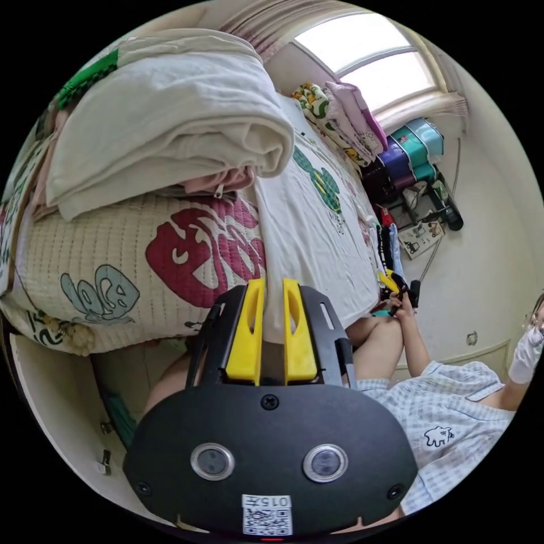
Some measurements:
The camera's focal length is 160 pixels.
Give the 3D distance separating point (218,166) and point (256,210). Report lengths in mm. 143 millimeters
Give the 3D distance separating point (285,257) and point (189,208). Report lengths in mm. 159 millimeters
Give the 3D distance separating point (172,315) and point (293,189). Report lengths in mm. 335 millimeters
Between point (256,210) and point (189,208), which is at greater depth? point (256,210)
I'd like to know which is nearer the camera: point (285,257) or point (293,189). point (285,257)
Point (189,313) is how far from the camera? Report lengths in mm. 165 millimeters
